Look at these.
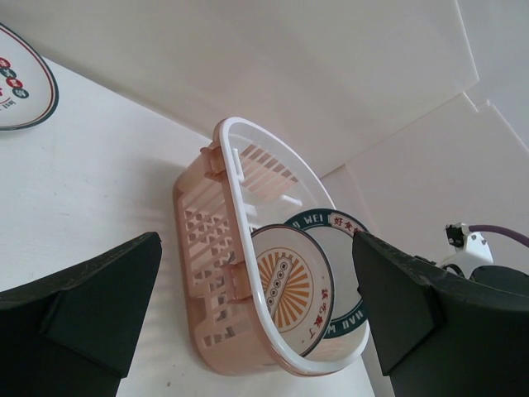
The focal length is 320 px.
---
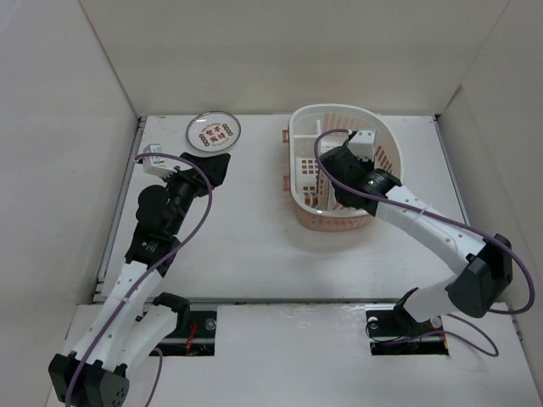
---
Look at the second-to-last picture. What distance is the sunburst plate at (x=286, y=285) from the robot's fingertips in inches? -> 13.2in
